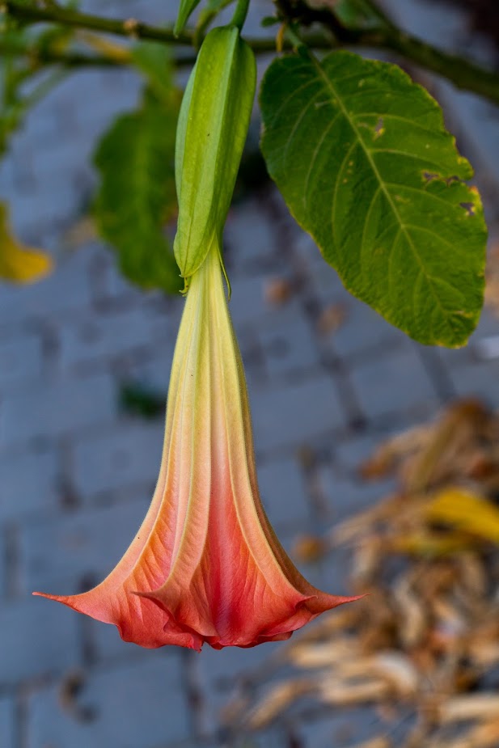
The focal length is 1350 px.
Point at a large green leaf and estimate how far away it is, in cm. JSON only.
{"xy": [379, 190], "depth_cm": 61.9}
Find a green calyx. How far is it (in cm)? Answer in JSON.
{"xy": [210, 142], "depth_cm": 57.4}
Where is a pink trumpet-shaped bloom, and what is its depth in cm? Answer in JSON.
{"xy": [206, 511], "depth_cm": 55.8}
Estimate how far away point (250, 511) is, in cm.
55.6
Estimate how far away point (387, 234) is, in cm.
61.3
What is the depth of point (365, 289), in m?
0.606
